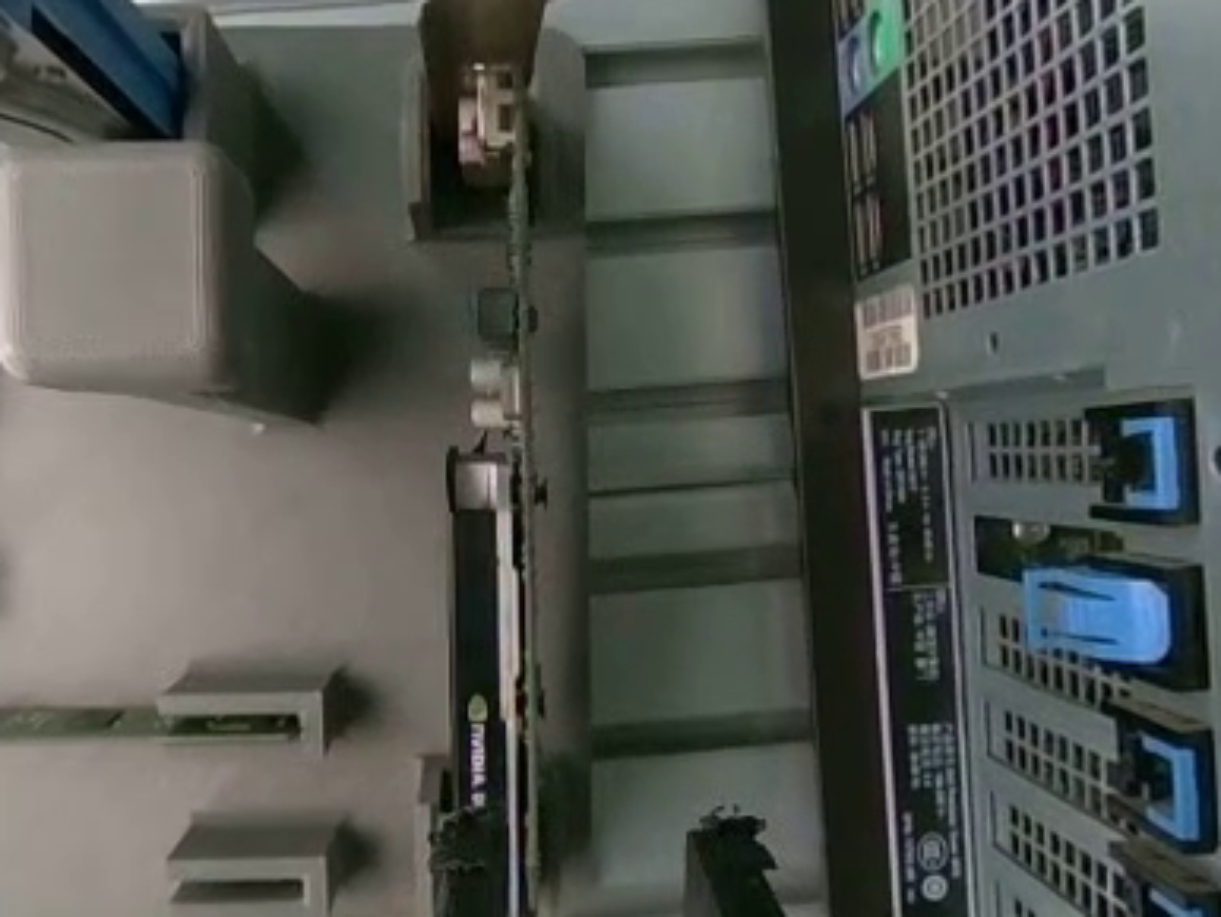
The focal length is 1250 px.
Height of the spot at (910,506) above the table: 19 millimeters.
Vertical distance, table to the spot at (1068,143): 121 millimeters.
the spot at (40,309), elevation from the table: 142 millimeters.
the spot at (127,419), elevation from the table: 0 millimeters.
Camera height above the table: 293 millimeters.
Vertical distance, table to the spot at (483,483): 75 millimeters.
